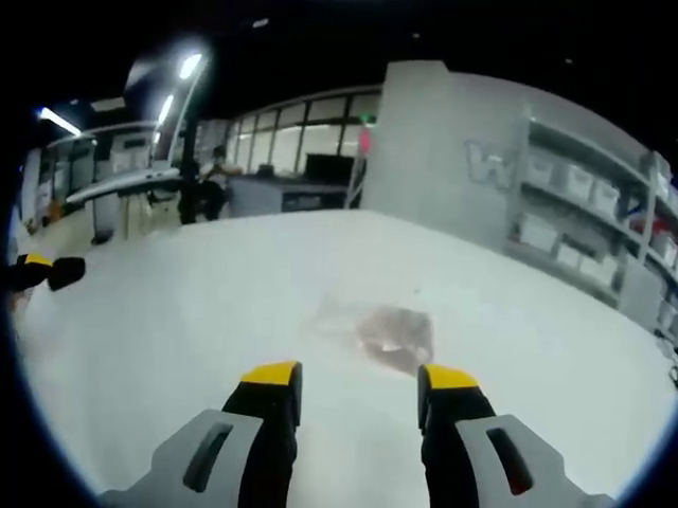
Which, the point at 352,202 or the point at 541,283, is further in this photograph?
the point at 352,202

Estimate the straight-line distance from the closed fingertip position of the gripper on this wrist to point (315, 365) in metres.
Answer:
0.07

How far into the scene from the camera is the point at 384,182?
8.722 feet

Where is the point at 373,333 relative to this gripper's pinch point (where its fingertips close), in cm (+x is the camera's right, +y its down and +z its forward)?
(0.9, 2.0, 10.0)

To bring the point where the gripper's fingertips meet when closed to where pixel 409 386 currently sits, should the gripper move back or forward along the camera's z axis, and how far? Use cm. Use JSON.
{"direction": "forward", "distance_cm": 3.7}

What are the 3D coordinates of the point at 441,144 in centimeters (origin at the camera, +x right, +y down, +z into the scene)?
(101.1, -136.7, 220.9)

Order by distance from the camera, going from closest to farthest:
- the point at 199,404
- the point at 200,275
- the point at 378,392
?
the point at 199,404 → the point at 378,392 → the point at 200,275

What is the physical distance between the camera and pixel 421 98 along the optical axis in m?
2.11

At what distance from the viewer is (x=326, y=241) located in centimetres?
48.7

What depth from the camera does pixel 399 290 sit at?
1.084ft

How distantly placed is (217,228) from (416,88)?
284.7 centimetres

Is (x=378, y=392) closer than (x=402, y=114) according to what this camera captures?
Yes

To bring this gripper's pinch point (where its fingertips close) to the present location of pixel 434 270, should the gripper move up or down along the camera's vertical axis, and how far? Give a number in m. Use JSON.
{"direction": "up", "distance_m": 0.038}

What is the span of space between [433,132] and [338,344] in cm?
273.0

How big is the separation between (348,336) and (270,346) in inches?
3.04

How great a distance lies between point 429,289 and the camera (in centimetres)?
35.3

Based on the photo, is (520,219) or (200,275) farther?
(520,219)

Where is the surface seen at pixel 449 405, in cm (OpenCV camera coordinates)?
(3.5, 5.3, 6.5)

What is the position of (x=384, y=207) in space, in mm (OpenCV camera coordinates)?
(377, -681, 2749)

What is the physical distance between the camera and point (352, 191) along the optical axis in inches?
103.95

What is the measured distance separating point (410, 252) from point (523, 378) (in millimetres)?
392

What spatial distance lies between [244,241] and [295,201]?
6.018 feet

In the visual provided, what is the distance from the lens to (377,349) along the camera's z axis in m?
0.20

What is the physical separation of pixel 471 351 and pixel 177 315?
0.32 meters

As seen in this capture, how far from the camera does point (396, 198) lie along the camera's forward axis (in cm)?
264.4

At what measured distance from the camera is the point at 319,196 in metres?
2.35

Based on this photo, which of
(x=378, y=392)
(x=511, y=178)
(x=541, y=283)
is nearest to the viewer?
(x=378, y=392)
